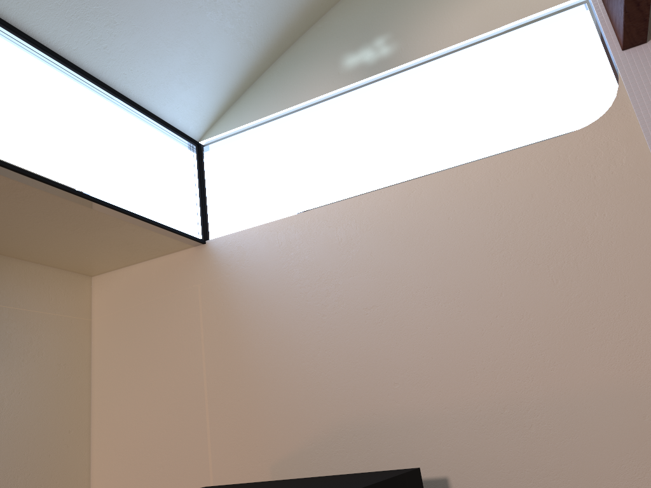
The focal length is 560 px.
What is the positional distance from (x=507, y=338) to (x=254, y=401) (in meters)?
1.15

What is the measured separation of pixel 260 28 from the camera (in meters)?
2.86

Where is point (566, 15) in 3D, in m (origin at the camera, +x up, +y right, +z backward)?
(1.10, 1.05, -2.46)

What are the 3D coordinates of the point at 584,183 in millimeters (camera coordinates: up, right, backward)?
(317, 994, -2161)

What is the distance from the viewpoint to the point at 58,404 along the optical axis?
2.82 meters

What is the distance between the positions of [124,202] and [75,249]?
1.54 ft

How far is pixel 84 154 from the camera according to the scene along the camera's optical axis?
2.38 m

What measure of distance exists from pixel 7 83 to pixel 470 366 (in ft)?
6.80

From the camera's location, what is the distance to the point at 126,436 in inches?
112

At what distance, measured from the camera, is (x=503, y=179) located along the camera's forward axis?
2.31 metres

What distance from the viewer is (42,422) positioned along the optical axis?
2.71m

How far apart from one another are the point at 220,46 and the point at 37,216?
3.95 ft

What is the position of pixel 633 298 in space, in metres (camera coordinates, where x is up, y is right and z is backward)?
(-0.11, 1.09, -1.99)

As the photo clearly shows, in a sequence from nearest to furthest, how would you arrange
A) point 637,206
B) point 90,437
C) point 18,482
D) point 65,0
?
point 637,206 < point 65,0 < point 18,482 < point 90,437

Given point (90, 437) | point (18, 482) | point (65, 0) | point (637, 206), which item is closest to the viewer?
point (637, 206)

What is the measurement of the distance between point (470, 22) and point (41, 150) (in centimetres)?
194

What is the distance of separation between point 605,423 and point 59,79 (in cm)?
252

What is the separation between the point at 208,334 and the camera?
2.76 metres

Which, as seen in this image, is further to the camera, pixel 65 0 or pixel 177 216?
pixel 177 216

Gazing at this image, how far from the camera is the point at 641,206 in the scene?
6.73 feet

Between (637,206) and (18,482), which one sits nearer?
(637,206)

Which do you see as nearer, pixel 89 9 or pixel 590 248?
pixel 590 248

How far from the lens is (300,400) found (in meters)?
2.47
